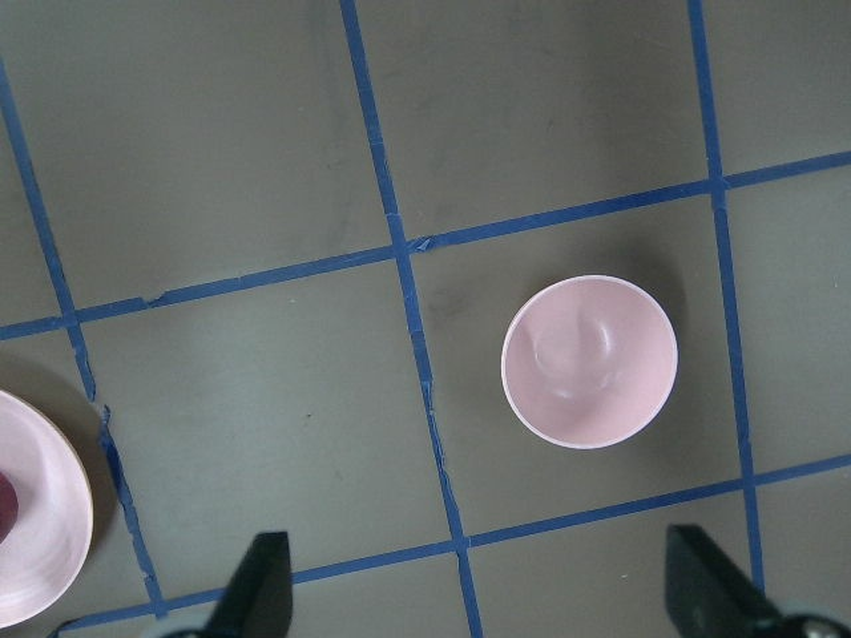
[INFO] the bowl width: 0.12 meters
[INFO] sensor-to-bowl distance: 0.46 meters
